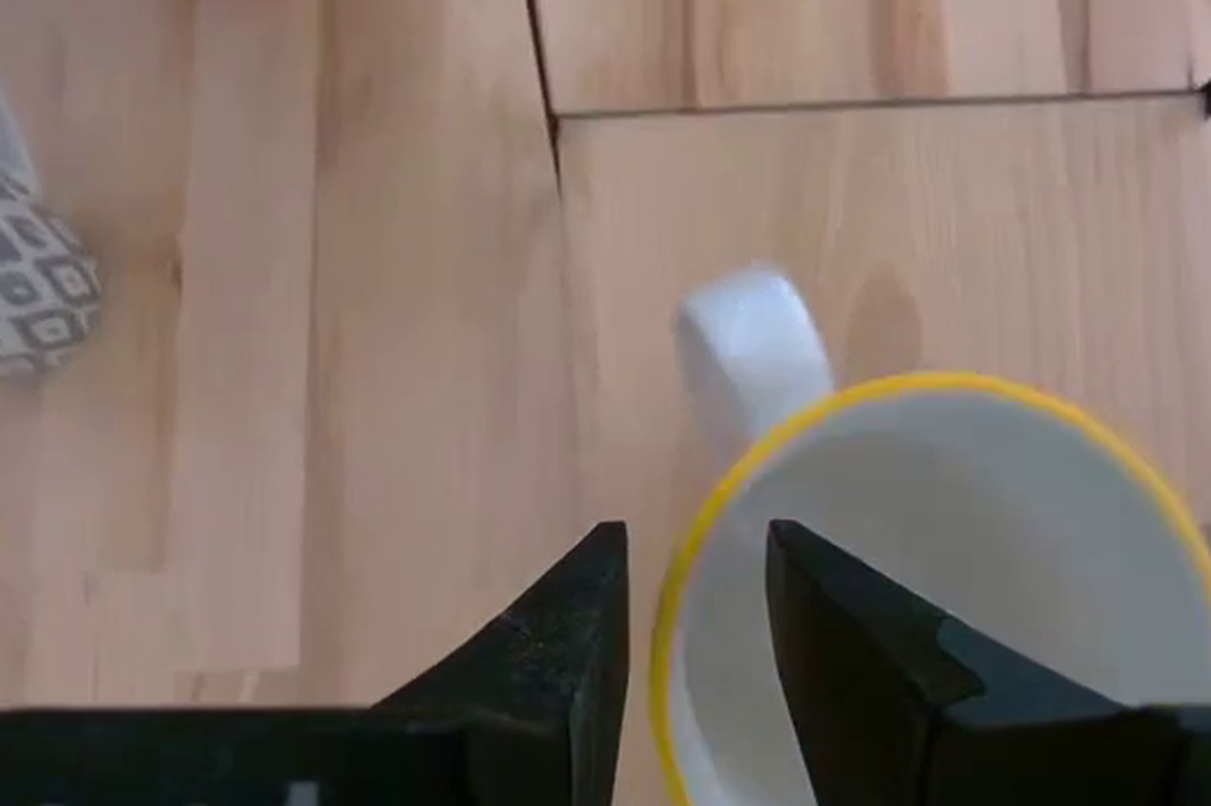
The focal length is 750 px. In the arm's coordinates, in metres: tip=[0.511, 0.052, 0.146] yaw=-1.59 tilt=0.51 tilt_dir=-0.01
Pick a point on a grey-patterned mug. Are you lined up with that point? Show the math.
Grey-patterned mug: at (1, 289)
Spot straight below the gripper: (672, 540)
Gap right in the picture ≈ -0.193 m
Gap up in the picture ≈ 0.070 m
Picture right, in the arm's axes = (cos(yaw), sin(yaw)) = (cos(-1.59), sin(-1.59)) = (-0.019, -1.000)
Picture up, in the arm's axes = (-sin(yaw), cos(yaw)) = (1.000, -0.019)
Move = gap right × picture right + gap up × picture up = -0.193 × (-0.019, -1.000) + 0.070 × (1.000, -0.019) = (0.074, 0.192) m
New position = tip + move = (0.511, 0.052) + (0.074, 0.192) = (0.585, 0.244) m
Distance to move = √(0.074² + 0.192²) = 0.206 m
Lined up (within 0.02 m)? 0.206 ≥ 0.02, so no
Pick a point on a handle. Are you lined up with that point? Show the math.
Handle: at (1, 137)
Spot straight below the gripper: (672, 540)
Gap right in the picture ≈ -0.203 m
Gap up in the picture ≈ 0.120 m
Picture right, in the arm's axes = (cos(yaw), sin(yaw)) = (cos(-1.59), sin(-1.59)) = (-0.019, -1.000)
Picture up, in the arm's axes = (-sin(yaw), cos(yaw)) = (1.000, -0.019)
Move = gap right × picture right + gap up × picture up = -0.203 × (-0.019, -1.000) + 0.120 × (1.000, -0.019) = (0.124, 0.201) m
New position = tip + move = (0.511, 0.052) + (0.124, 0.201) = (0.635, 0.253) m
Distance to move = √(0.124² + 0.201²) = 0.236 m
Lined up (within 0.02 m)? 0.236 ≥ 0.02, so no
